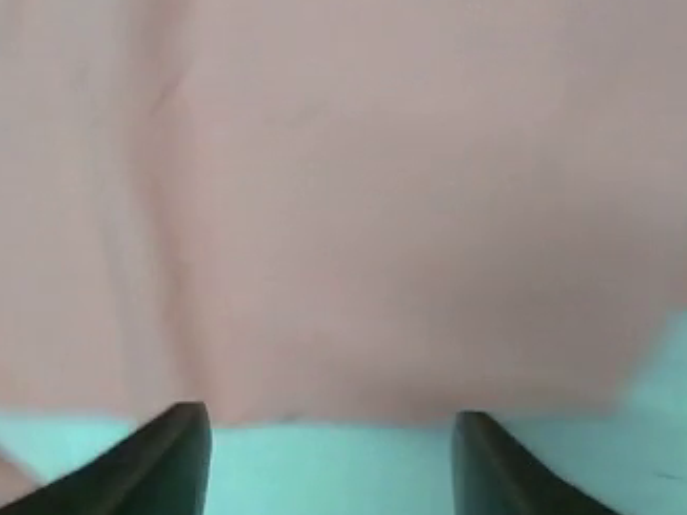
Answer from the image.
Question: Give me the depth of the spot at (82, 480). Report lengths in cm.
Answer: 10.4

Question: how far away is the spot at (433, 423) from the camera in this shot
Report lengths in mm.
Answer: 253

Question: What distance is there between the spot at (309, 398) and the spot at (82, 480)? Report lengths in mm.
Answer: 162

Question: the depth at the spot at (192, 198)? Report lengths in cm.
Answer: 26.0

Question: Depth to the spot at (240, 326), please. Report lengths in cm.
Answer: 26.5

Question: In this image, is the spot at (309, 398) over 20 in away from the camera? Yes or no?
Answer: No

